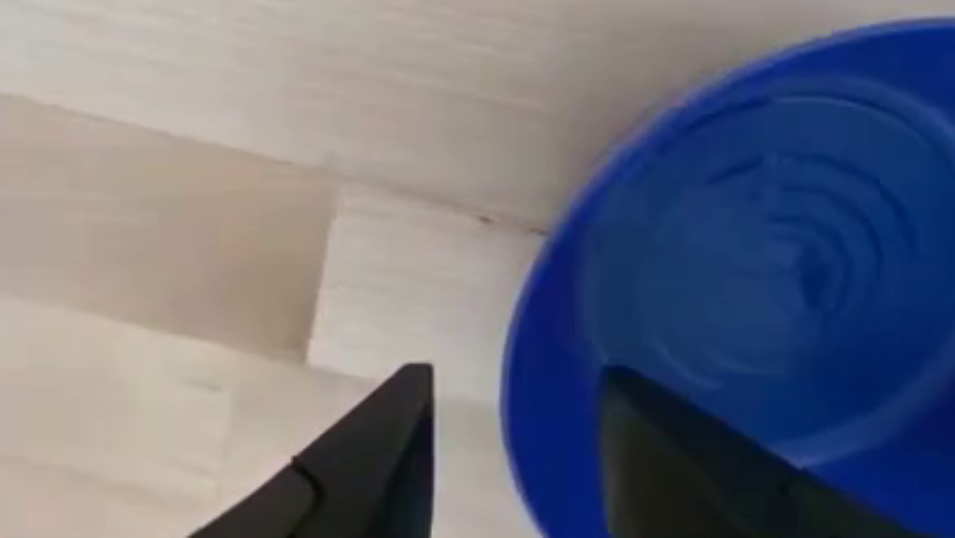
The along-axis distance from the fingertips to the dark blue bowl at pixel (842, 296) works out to 55mm.
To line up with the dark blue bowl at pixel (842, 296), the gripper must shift right.
